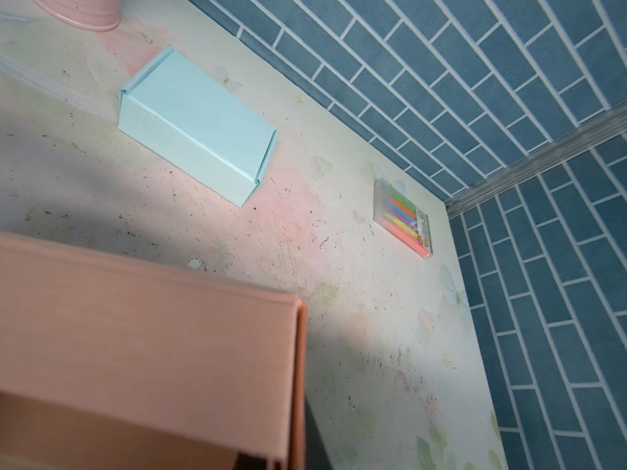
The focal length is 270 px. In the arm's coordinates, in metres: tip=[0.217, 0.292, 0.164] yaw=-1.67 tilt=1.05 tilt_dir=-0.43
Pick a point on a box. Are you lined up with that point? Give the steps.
Box: pixel (181, 114)
Where the gripper would land, going straight down: (178, 399)
Gap right in the picture ≈ -0.047 m
Gap up in the picture ≈ 0.242 m
Picture right, in the arm's axes = (cos(yaw), sin(yaw)) = (cos(-1.67), sin(-1.67)) = (-0.099, -0.995)
Picture up, in the arm's axes = (-sin(yaw), cos(yaw)) = (0.995, -0.099)
Move = gap right * picture right + gap up * picture up = -0.047 * (-0.099, -0.995) + 0.242 * (0.995, -0.099) = (0.245, 0.023) m
Target = tip + move = (0.217, 0.292) + (0.245, 0.023) = (0.462, 0.315) m
Length of the move = sqrt(0.245^2 + 0.023^2) = 0.246 m
Lined up (within 0.02 m)? 0.246 >= 0.02, so no
